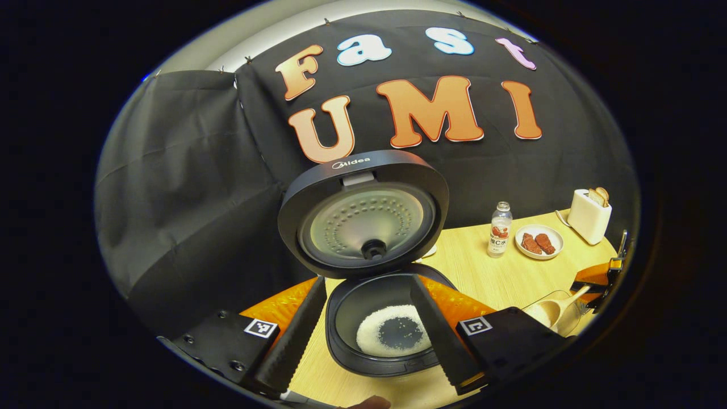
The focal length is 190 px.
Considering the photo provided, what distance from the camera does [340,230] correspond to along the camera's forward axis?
262 mm

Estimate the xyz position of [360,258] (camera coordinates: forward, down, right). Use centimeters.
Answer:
(32.0, 10.7, -0.6)

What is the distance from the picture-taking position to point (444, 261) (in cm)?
50.8

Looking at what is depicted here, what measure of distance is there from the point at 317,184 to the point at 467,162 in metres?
0.596

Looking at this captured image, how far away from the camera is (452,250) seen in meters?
0.552

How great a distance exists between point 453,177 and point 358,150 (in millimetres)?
406

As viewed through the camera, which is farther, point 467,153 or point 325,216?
point 467,153

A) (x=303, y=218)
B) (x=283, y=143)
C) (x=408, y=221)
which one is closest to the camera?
(x=303, y=218)

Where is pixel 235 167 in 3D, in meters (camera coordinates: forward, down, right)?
(0.715, -0.217, -0.633)

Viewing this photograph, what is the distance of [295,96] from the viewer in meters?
0.726

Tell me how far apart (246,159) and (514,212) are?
128.1cm

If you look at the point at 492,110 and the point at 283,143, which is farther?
the point at 283,143

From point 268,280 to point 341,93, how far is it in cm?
106.0

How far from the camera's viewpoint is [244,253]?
0.655 m

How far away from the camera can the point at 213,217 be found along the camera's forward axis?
21.30 inches

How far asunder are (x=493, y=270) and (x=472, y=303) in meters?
0.462

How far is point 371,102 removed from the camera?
61.6 cm

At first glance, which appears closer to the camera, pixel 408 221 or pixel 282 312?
pixel 282 312

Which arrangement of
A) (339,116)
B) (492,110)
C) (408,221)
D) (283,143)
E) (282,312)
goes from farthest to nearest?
(283,143) → (339,116) → (492,110) → (408,221) → (282,312)

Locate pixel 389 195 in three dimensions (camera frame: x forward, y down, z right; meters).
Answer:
(0.215, -0.016, 0.031)

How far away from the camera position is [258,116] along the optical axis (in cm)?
82.4

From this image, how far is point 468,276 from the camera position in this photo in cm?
40.8

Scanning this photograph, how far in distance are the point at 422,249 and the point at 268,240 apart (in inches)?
31.64
